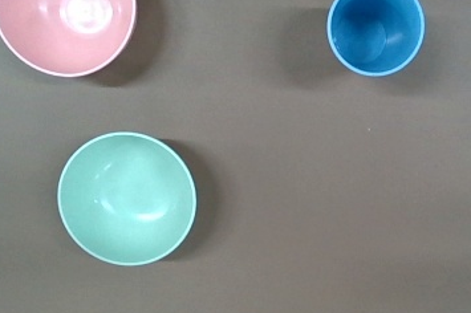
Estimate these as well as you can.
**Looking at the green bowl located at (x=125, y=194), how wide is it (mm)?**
137 mm

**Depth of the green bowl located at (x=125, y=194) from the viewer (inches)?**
22.0 in

